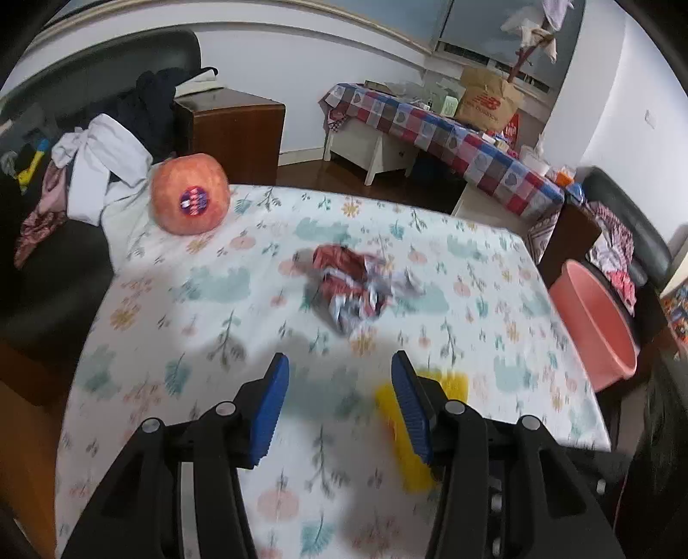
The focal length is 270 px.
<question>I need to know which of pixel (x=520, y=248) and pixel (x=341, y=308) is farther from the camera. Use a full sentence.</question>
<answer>Between pixel (x=520, y=248) and pixel (x=341, y=308), the one lying at greater depth is pixel (x=520, y=248).</answer>
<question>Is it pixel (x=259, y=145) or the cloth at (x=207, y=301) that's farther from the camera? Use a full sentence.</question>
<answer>Measured from the camera, the farther of pixel (x=259, y=145) and the cloth at (x=207, y=301) is pixel (x=259, y=145).</answer>
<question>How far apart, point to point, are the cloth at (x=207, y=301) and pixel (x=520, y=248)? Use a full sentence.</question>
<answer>Going straight from the cloth at (x=207, y=301) to pixel (x=520, y=248) covers 424 mm.</answer>
